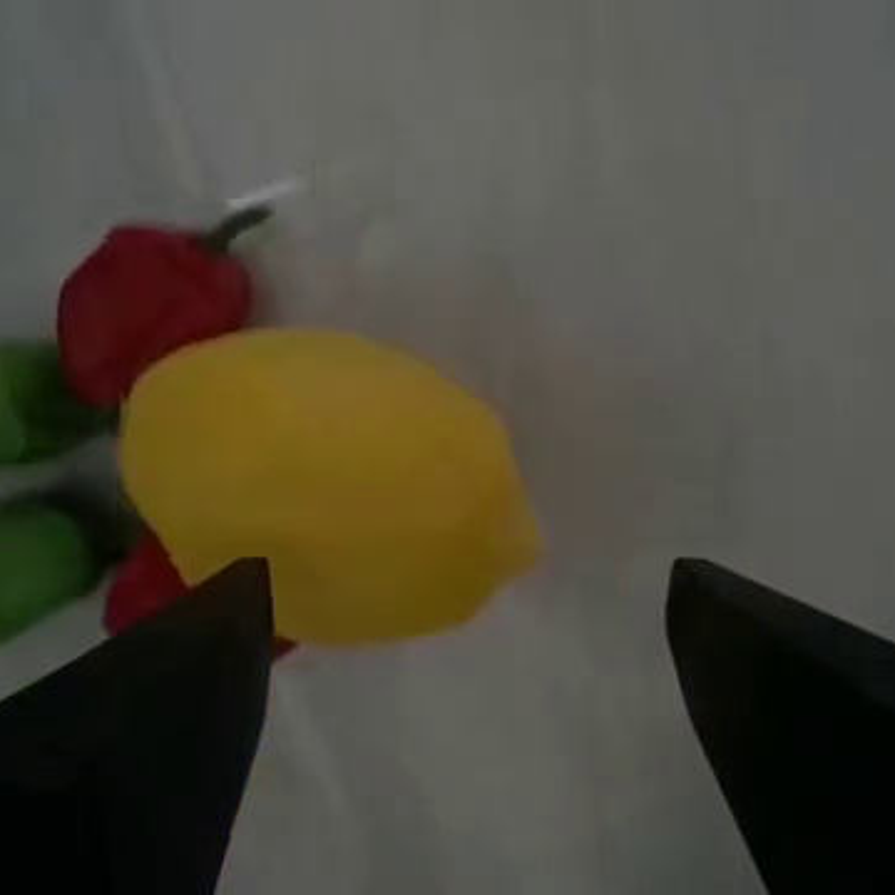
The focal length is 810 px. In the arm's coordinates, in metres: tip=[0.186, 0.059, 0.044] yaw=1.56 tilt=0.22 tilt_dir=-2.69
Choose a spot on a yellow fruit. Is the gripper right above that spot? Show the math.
Yellow fruit: at (321, 486)
Where the gripper would land: (481, 552)
Gap right in the image ≈ -0.023 m
Gap up in the image ≈ 0.012 m
Image right, in the arm's axes = (cos(yaw), sin(yaw)) = (cos(1.56), sin(1.56)) = (0.011, 1.000)
Image up, in the arm's axes = (-sin(yaw), cos(yaw)) = (-1.000, 0.011)
Move = gap right * image right + gap up * image up = -0.023 * (0.011, 1.000) + 0.012 * (-1.000, 0.011) = (-0.012, -0.023) m
Goal = tip + move = (0.186, 0.059) + (-0.012, -0.023) = (0.174, 0.036) m
Distance to move = sqrt((-0.012)^2 + (-0.023)^2) = 0.026 m
Lined up (within 0.02 m)? 0.026 >= 0.02, so no
